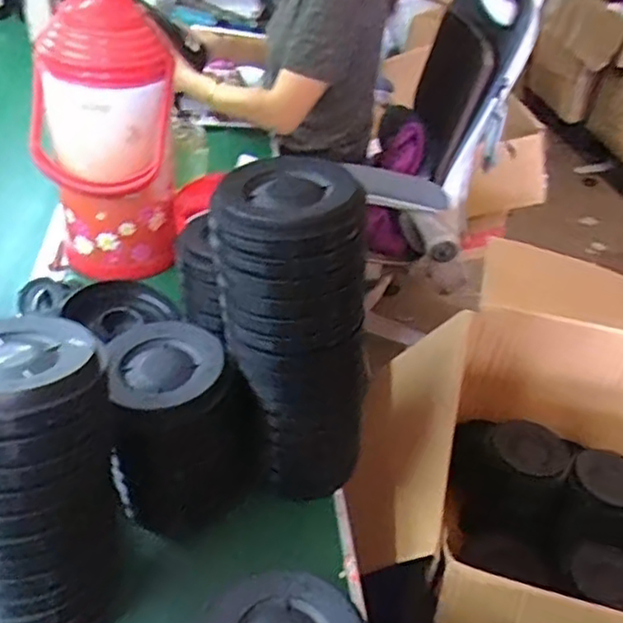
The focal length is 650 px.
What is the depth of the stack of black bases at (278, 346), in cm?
58.5
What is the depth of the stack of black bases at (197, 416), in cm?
60.3
